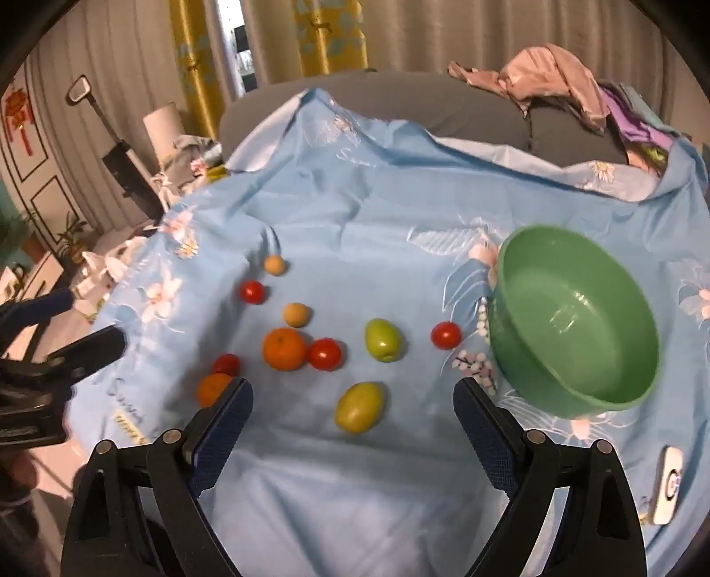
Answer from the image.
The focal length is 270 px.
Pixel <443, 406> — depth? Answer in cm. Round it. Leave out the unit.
21
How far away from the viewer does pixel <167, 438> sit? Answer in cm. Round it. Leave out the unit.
6
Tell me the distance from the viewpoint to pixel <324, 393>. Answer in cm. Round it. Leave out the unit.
24
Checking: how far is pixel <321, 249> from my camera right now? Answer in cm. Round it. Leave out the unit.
36
